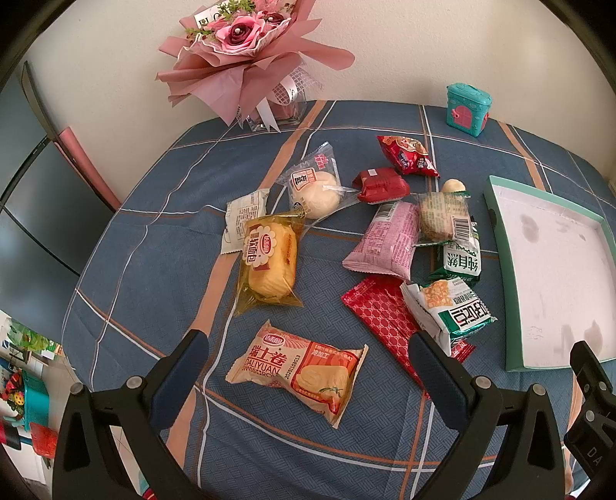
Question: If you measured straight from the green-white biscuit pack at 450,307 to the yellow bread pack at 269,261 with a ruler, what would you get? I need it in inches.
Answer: About 5.9 inches

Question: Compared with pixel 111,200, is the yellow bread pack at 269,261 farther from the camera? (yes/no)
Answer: No

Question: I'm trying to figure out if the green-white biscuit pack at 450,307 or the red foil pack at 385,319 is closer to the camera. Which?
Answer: The green-white biscuit pack

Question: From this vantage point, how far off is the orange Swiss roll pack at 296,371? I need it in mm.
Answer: About 154 millimeters

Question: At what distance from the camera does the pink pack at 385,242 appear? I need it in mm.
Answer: About 193 millimeters

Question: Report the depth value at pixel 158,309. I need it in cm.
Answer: About 24.8 centimeters

